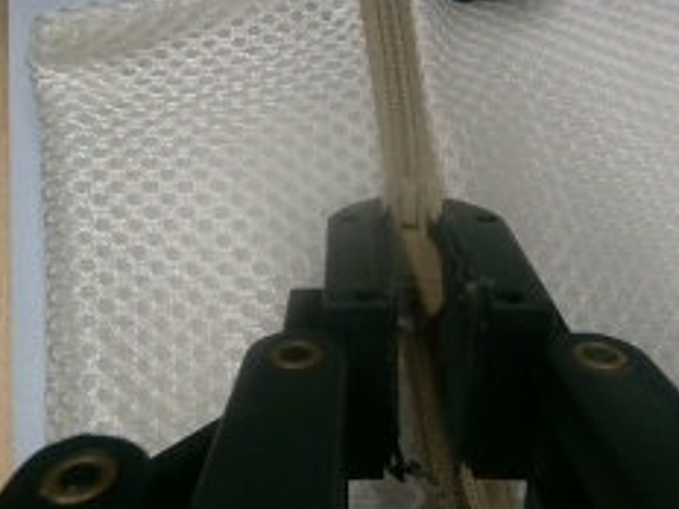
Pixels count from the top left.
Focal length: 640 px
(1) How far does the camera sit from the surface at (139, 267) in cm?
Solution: 11cm or so.
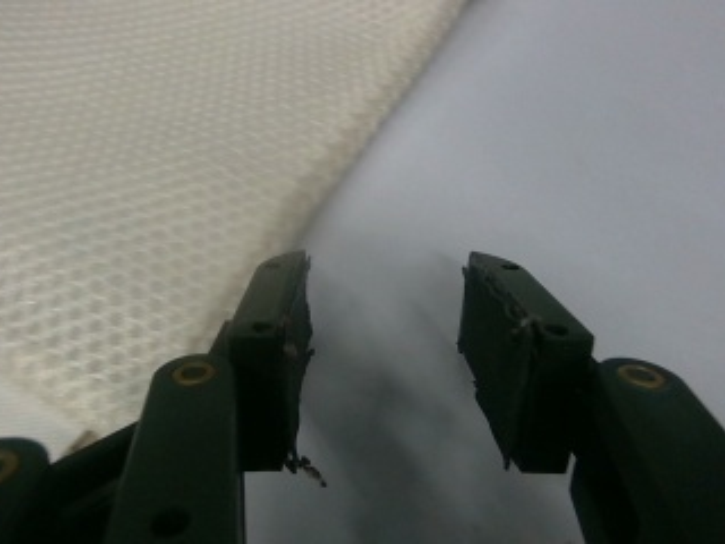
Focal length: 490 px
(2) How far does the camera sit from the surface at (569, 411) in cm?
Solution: 7cm or so.
